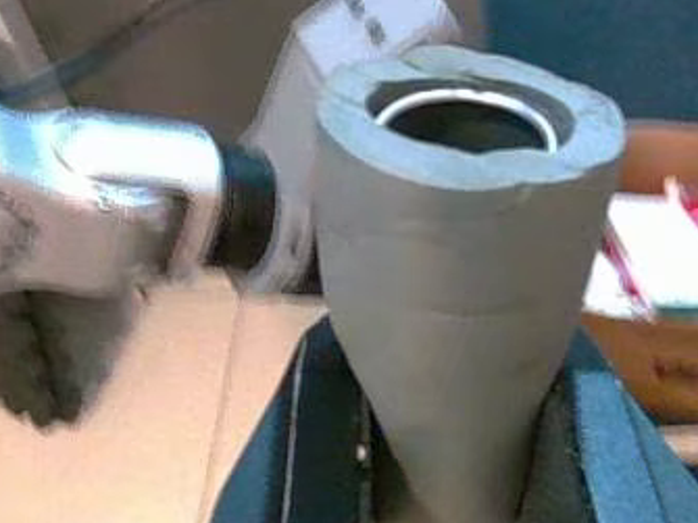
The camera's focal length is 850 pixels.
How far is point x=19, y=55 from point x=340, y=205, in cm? Looks like 101.2 cm.
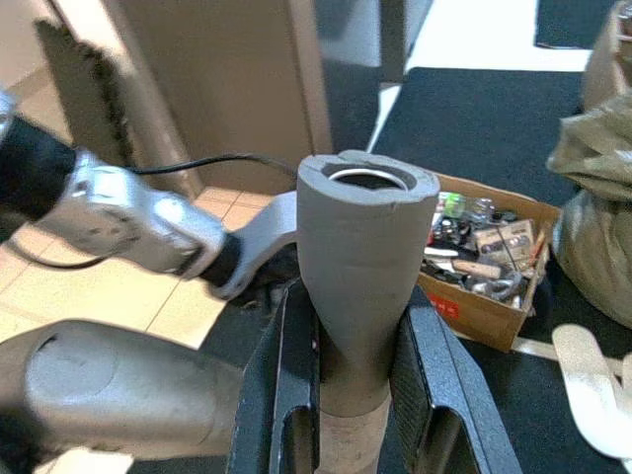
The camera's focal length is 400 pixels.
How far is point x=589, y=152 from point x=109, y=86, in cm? Looks like 114.2 cm.
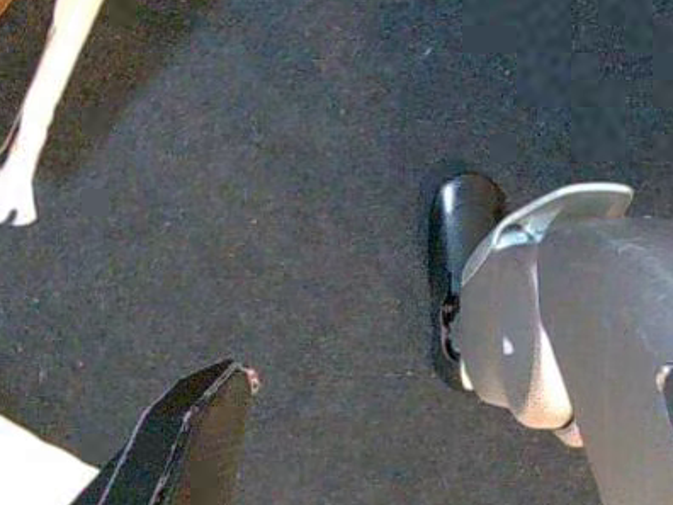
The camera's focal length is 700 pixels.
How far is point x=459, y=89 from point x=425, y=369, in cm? Looks like 24.7 cm.
